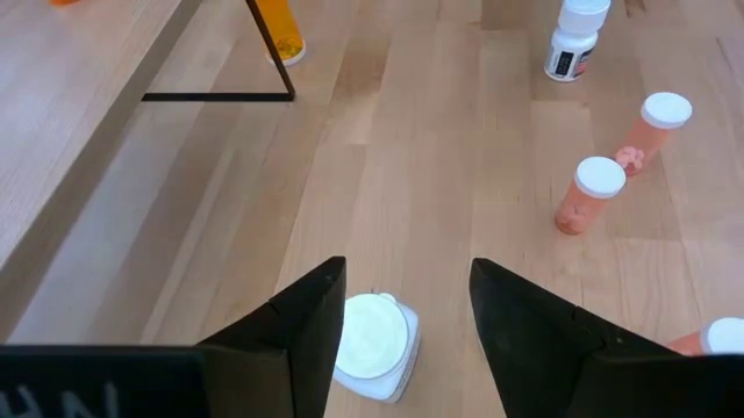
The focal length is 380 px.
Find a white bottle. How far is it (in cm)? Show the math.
Position in the image: (579, 47)
Edge pixels: (555, 31), (595, 44)
Size in the image = √((595 − 555)² + (44 − 31)²) = 42 px
Real size ≈ 3.6 cm
Depth = focal length × real size / size in the image = 380 × 3.6 / 42 = 32.6 cm
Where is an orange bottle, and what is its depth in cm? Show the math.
Position in the image: (598, 184)
Edge pixels: (572, 182), (602, 208)
Size in the image = √((602 − 572)² + (208 − 182)²) = 40 px
Real size ≈ 2.6 cm
Depth = focal length × real size / size in the image = 380 × 2.6 / 40 = 24.7 cm
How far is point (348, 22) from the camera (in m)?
0.466
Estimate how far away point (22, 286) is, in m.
0.154
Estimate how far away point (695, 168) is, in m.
0.295
